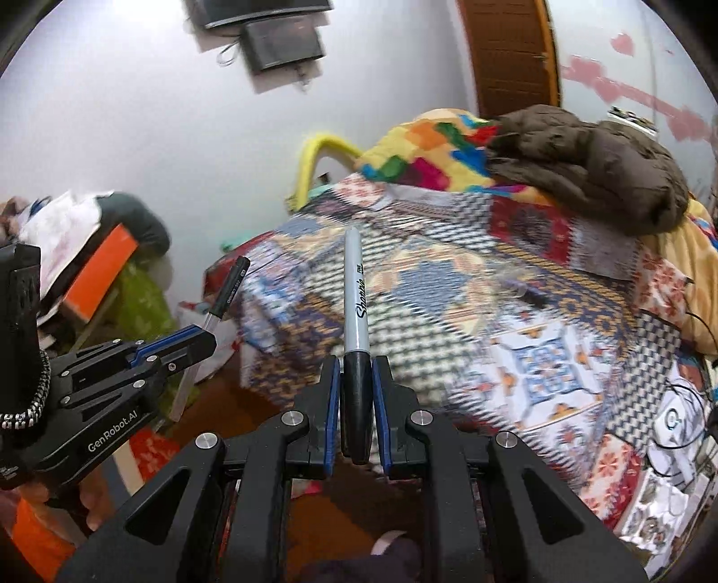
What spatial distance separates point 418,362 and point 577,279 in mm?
331

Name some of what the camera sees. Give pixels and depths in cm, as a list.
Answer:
- pen (227, 291): 17.8 cm
- grey Sharpie marker (356, 295): 13.4 cm

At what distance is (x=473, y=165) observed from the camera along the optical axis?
683 millimetres

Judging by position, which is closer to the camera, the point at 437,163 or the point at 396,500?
the point at 396,500

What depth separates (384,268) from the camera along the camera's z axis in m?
0.518

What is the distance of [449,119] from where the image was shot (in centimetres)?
82.0

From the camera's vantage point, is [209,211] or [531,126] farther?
[209,211]

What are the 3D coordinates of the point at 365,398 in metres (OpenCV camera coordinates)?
(0.006, 0.040, 0.104)

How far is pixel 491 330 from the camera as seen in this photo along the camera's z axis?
363 millimetres

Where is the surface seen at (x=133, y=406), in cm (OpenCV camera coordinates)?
(-10.0, 5.1, 9.1)

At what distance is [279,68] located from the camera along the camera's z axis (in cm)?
98.3

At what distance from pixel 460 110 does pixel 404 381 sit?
113.5 centimetres

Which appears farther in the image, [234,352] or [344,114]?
[344,114]

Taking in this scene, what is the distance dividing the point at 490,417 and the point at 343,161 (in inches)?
61.83

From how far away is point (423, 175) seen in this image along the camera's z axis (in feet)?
2.397

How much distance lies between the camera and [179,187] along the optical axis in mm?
962

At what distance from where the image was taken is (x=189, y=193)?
3.297 feet

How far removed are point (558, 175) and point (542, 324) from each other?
0.334 m
